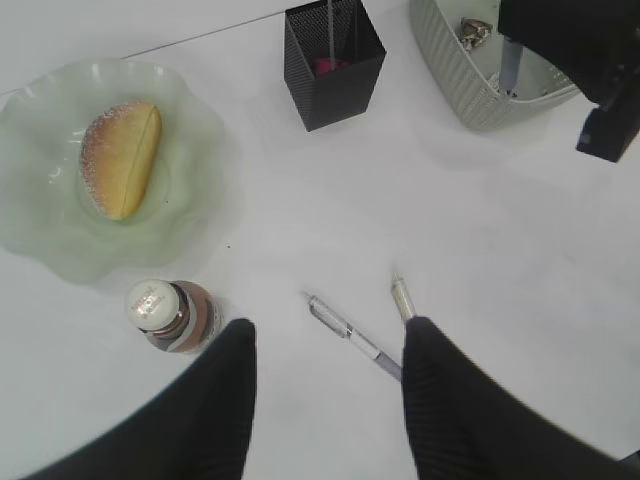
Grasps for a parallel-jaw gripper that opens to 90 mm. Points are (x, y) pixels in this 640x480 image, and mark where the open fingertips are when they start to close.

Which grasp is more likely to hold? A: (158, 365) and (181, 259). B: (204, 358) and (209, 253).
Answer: A

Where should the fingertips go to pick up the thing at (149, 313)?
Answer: [[140, 343], [189, 278]]

